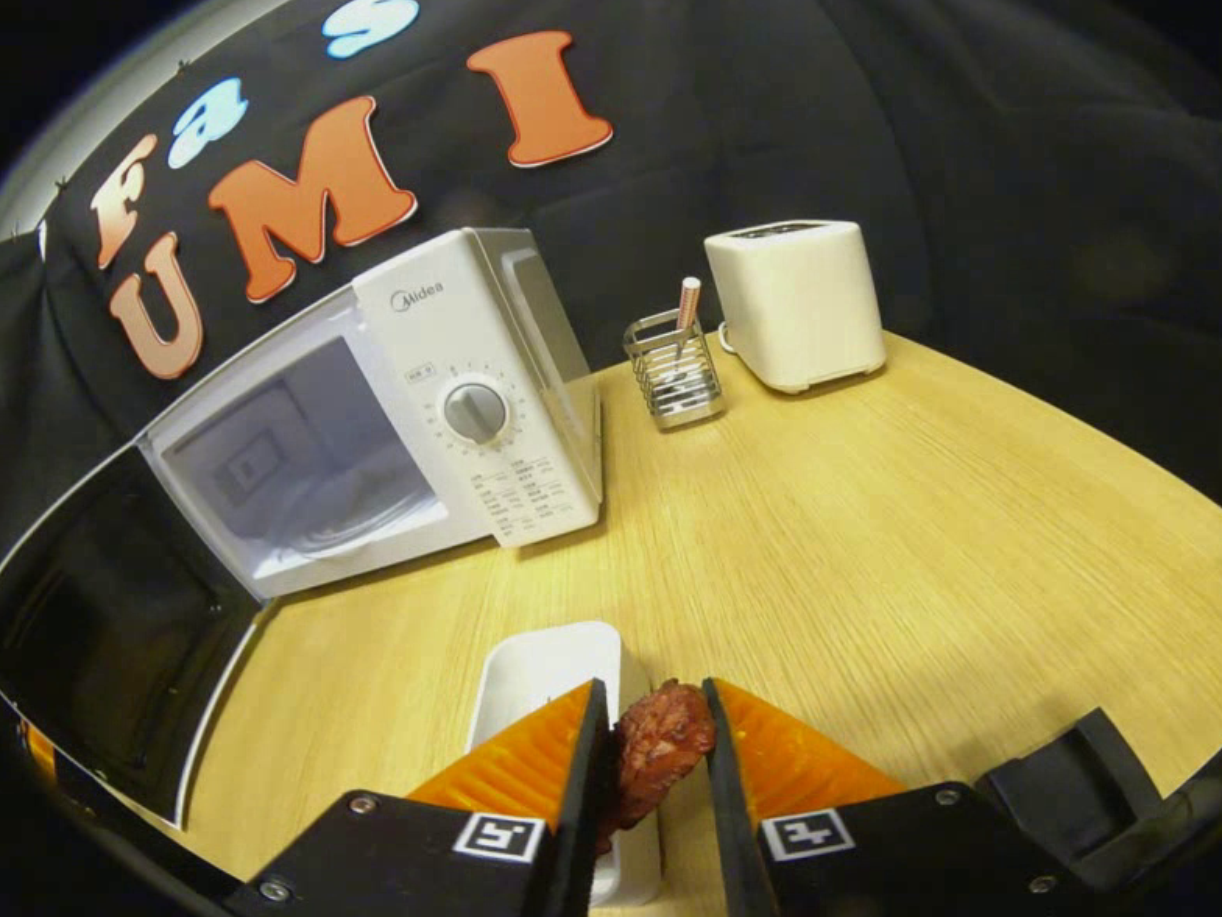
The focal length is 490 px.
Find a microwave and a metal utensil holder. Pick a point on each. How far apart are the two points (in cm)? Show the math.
Microwave: at (385, 439), depth ≈ 34.4 cm
Metal utensil holder: at (669, 353), depth ≈ 43.2 cm
Difference across the image ≈ 24.0 cm
Depth difference = 43.2 - 34.4 = 8.8 cm
Total distance = √(difference across the image² + depth difference²) = √(24.0² + 8.8²) = 25.6 cm
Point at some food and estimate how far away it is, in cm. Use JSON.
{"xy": [669, 724], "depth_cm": 11.1}
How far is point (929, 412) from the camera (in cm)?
33.3
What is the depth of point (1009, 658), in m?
0.156
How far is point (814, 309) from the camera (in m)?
0.364
